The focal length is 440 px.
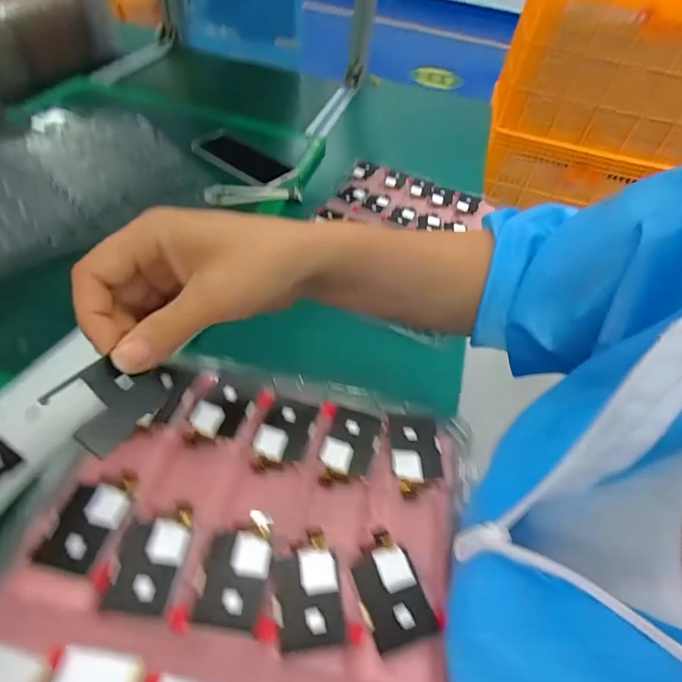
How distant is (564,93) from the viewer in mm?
1243

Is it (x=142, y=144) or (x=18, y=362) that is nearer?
(x=18, y=362)

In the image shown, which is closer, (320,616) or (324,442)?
(320,616)

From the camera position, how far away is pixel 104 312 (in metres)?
0.20

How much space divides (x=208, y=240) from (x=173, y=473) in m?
0.15

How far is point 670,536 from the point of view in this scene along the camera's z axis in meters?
0.17

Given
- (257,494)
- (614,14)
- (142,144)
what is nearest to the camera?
(257,494)

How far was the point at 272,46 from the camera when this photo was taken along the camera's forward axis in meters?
1.01

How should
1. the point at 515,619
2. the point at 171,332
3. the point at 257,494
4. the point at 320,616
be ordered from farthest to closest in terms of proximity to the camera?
1. the point at 257,494
2. the point at 320,616
3. the point at 171,332
4. the point at 515,619

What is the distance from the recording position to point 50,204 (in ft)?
1.72

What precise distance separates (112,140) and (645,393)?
2.190 ft

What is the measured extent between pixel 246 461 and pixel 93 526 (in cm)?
8.8

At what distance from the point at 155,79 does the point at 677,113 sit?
1.35 meters

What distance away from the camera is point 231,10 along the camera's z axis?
0.91 m

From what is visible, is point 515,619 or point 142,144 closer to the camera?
point 515,619

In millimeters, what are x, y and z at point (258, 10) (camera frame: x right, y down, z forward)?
(-168, -676, 906)

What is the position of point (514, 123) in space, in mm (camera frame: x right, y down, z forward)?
(514, -645, 1315)

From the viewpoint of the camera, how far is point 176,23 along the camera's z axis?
3.141 feet

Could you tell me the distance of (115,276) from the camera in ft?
0.67

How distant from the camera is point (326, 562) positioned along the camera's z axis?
0.24 meters

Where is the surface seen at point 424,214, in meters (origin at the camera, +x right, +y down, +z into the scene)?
(0.122, -0.186, 0.651)

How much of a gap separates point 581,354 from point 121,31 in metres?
0.97

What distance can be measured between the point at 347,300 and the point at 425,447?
0.11 metres
